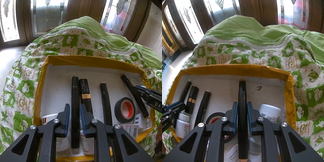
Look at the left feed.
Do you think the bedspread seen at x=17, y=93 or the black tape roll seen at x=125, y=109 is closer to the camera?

The bedspread.

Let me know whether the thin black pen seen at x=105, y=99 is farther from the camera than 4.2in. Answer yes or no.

Yes.

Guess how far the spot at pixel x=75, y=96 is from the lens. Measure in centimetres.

14cm.

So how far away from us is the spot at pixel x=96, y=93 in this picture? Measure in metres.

0.16m.

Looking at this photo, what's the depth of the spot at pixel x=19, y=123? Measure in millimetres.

84mm.

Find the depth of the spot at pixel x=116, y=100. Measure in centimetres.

17cm.

